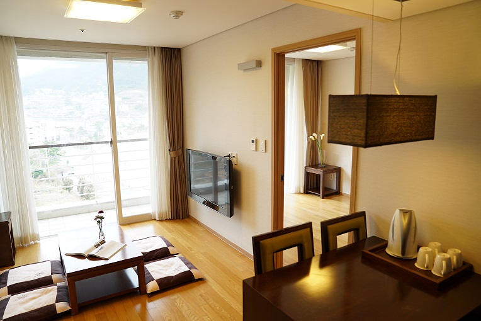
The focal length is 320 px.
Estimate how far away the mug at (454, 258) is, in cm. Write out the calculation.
Endpoints: (451, 247), (459, 267)
Physical span: about 10.5 cm
Apparent span = sqrt((459 - 451)^2 + (267 - 247)^2) = 22 px
Depth = focal length * physical span / apparent span = 320 * 10.5 / 22 = 152.7 cm
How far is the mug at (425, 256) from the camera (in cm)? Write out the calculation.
Endpoints: (424, 246), (424, 270)
Physical span: about 11.9 cm
Apparent span = 270 - 246 = 24 px
Depth = focal length * physical span / apparent span = 320 * 11.9 / 24 = 158.7 cm
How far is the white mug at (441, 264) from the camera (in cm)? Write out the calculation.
Endpoints: (442, 252), (442, 277)
Physical span: about 11.7 cm
Apparent span = 277 - 252 = 25 px
Depth = focal length * physical span / apparent span = 320 * 11.7 / 25 = 149.8 cm
